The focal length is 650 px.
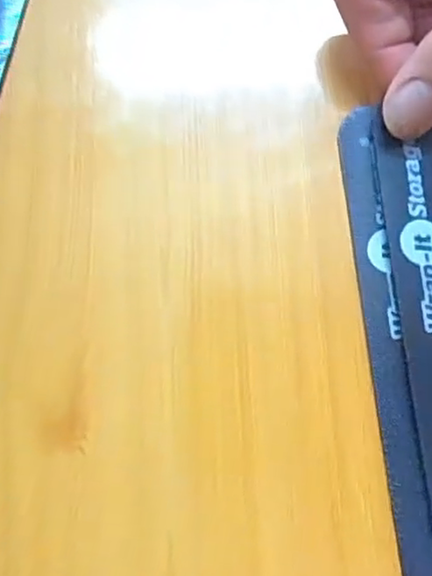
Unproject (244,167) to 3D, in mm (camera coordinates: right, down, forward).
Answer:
(9, -36, 193)

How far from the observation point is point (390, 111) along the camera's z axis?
0.566 feet

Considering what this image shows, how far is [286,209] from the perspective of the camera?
0.622ft

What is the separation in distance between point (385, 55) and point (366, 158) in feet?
0.097

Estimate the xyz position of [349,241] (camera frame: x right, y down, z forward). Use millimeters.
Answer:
(38, -14, 184)

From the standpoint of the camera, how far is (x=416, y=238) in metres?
0.176

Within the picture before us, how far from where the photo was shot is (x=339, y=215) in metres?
0.186

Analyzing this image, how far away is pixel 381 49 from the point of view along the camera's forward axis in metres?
0.176

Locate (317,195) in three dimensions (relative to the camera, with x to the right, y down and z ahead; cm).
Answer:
(3.0, -2.7, 18.8)

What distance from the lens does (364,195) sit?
185mm

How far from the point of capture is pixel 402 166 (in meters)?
0.181

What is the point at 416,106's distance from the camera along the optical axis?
171 mm

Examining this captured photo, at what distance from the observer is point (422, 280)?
0.174 m
